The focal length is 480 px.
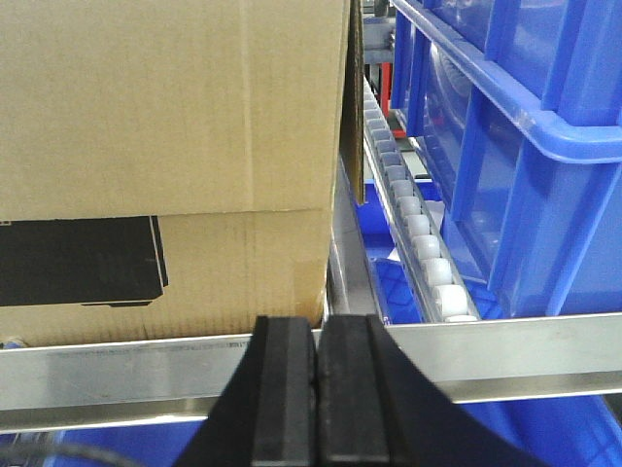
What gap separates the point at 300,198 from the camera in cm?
27.2

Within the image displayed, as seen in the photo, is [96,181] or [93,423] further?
[93,423]

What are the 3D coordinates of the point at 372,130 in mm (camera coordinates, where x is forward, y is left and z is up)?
(655, -85, 117)

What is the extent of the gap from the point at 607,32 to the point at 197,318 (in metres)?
0.298

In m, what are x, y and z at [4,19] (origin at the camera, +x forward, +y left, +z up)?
(0.198, 0.126, 0.081)

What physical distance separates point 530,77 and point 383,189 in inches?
11.06

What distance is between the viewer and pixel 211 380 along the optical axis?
1.115 ft

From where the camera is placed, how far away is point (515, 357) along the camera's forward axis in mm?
364

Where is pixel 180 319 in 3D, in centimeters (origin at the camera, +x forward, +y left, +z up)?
(33.4, 9.1, -7.2)

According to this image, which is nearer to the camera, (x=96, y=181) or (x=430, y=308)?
(x=96, y=181)

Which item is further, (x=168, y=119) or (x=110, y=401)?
(x=110, y=401)

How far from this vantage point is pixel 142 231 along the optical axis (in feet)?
0.905

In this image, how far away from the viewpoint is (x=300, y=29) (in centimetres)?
21.4

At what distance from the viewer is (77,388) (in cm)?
33.9

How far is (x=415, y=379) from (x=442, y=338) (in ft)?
0.948

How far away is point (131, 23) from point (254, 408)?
183 millimetres

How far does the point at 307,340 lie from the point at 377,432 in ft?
0.088

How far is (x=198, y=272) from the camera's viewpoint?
30.6 centimetres

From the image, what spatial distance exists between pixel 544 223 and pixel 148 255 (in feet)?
0.833

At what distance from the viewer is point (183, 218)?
0.274 m

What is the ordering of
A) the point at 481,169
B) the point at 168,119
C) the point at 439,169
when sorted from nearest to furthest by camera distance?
the point at 168,119 → the point at 481,169 → the point at 439,169

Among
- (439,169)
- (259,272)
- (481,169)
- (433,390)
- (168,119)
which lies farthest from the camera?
(439,169)

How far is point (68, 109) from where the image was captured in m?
0.225
